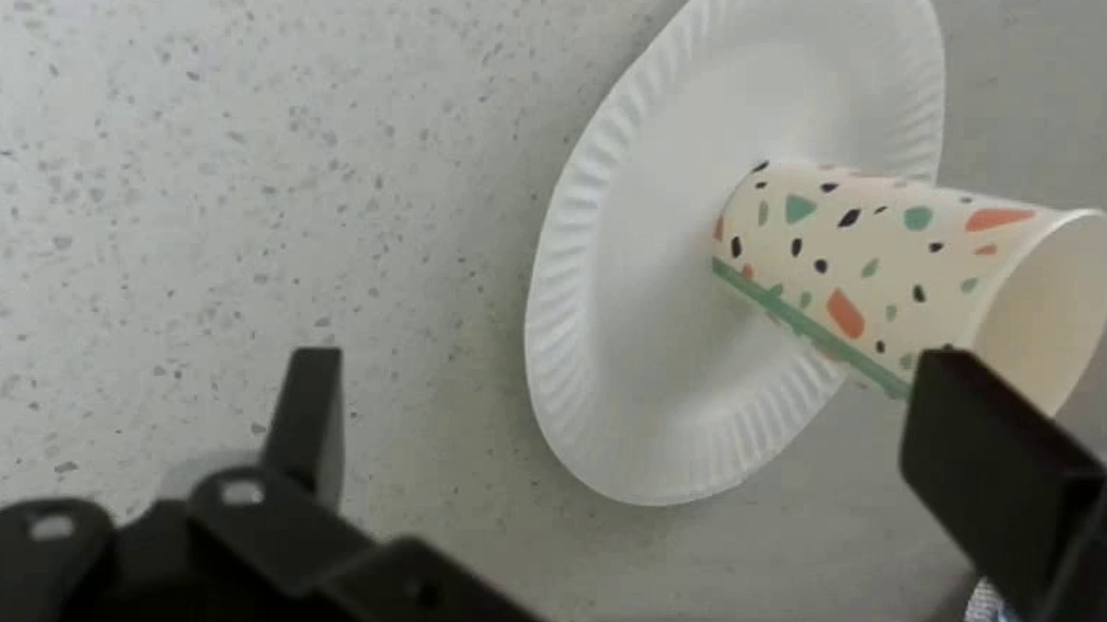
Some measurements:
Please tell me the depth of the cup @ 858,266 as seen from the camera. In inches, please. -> 13.4 in
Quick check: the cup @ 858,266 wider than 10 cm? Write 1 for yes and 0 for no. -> 0
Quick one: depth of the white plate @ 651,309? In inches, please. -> 15.7 in
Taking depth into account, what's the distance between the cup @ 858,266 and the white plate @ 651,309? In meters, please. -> 0.081 m
